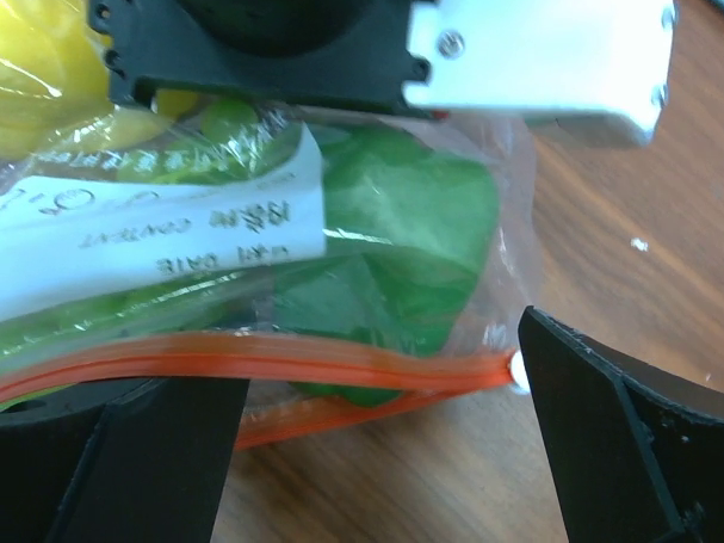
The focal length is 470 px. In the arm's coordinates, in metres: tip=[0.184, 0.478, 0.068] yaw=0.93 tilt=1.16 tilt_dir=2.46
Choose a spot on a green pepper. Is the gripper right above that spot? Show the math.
Green pepper: at (406, 227)
Going straight down, the gripper lands at: (386, 320)
Offset right in the image: about 0.004 m
Offset up in the image: about 0.024 m
Image right, in the arm's axes = (cos(yaw), sin(yaw)) = (cos(0.93), sin(0.93)) = (0.598, 0.802)
Image up, in the arm's axes = (-sin(yaw), cos(yaw)) = (-0.802, 0.598)
Move = offset right * image right + offset up * image up = 0.004 * (0.598, 0.802) + 0.024 * (-0.802, 0.598) = (-0.017, 0.018) m
New position = tip + move = (0.184, 0.478) + (-0.017, 0.018) = (0.167, 0.496) m
Length of the move = sqrt((-0.017)^2 + 0.018^2) = 0.025 m
Lined up (within 0.02 m)? 0.025 >= 0.02, so no
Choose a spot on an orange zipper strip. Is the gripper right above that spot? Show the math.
Orange zipper strip: at (263, 358)
Going straight down, the gripper lands at: (386, 320)
Offset right in the image: about -0.034 m
Offset up in the image: about -0.014 m
Image right, in the arm's axes = (cos(yaw), sin(yaw)) = (cos(0.93), sin(0.93)) = (0.598, 0.802)
Image up, in the arm's axes = (-sin(yaw), cos(yaw)) = (-0.802, 0.598)
Move = offset right * image right + offset up * image up = -0.034 * (0.598, 0.802) + (-0.014) * (-0.802, 0.598) = (-0.009, -0.036) m
New position = tip + move = (0.184, 0.478) + (-0.009, -0.036) = (0.175, 0.442) m
Length of the move = sqrt((-0.009)^2 + (-0.036)^2) = 0.037 m
Lined up (within 0.02 m)? 0.037 >= 0.02, so no
